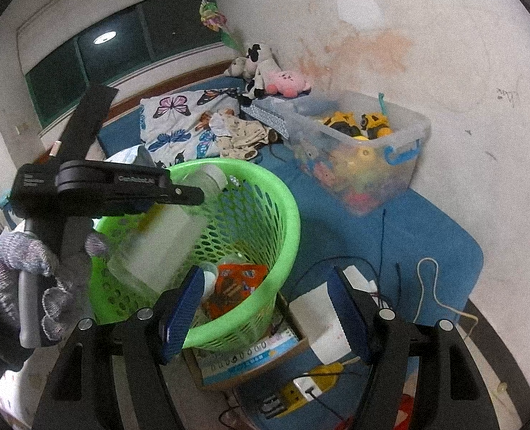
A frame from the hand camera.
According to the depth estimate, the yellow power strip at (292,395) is 30 cm from the camera.
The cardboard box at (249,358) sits 33 cm from the camera.
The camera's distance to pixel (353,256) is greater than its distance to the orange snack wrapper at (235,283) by 17 cm.
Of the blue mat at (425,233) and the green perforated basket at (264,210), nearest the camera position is the green perforated basket.
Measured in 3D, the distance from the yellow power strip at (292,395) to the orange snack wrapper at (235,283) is 24 cm.
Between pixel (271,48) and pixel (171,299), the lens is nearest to pixel (171,299).
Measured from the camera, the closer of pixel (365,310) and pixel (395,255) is pixel (365,310).
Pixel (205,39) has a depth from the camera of 154 cm.
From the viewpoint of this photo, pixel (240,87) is 119 cm away.
